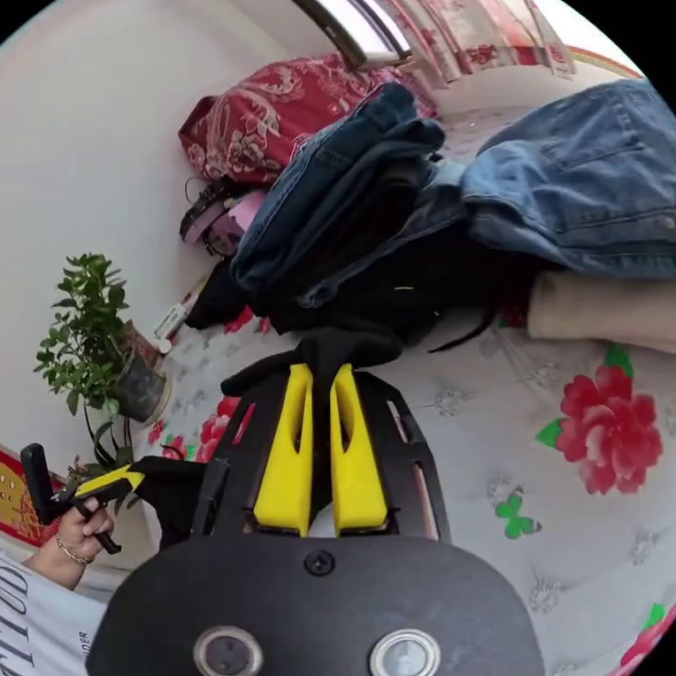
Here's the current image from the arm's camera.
is the spot at column 411, row 326 further away than 400 mm from cam
Answer: Nope
is the spot at column 160, row 353 further away than 400 mm from cam
Answer: Yep
is the spot at column 116, row 381 further away than 300 mm from cam
Answer: Yep
